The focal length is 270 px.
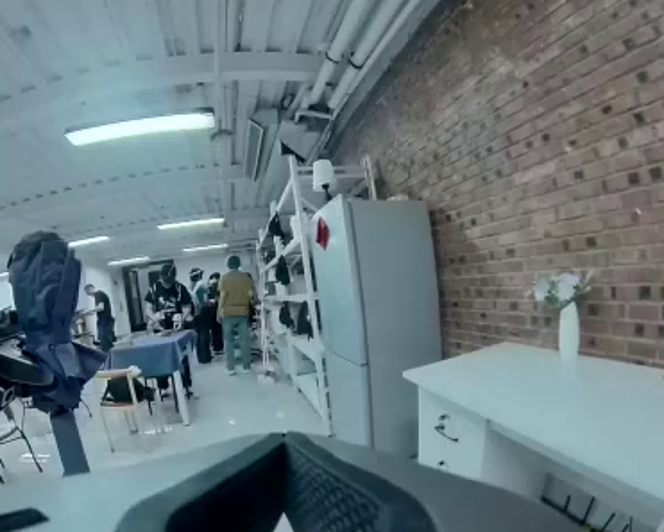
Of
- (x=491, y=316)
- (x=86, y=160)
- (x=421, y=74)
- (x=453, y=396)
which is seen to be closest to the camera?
(x=453, y=396)

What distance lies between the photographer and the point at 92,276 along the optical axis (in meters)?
3.378

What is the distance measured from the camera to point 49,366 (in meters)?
0.193

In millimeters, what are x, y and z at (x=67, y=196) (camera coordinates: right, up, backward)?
(-3622, 1129, -2695)

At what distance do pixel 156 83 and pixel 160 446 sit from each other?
8.951 ft

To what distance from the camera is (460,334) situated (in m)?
1.413

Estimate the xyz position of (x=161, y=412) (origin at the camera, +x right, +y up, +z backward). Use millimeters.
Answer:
(-1644, -1434, -2076)

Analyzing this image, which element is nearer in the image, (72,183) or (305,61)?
(305,61)

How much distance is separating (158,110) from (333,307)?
7.735 feet

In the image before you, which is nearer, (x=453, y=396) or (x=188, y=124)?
(x=453, y=396)

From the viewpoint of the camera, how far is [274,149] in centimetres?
280.9

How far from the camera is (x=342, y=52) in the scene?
4.956 feet

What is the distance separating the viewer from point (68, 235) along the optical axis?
10.713 feet

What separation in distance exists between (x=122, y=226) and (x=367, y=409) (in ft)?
14.638

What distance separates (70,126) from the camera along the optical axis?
170.9cm

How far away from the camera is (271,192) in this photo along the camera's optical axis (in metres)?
3.931

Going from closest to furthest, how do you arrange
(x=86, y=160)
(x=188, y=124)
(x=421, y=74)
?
(x=421, y=74), (x=188, y=124), (x=86, y=160)

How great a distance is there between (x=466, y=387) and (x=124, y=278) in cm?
473.1

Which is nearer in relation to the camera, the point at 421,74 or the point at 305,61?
the point at 421,74

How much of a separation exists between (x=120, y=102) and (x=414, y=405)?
10.364 ft

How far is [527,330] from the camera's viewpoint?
1052mm

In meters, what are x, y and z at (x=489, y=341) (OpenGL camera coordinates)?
(0.781, -0.345, -1.237)

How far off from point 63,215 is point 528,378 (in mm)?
5350
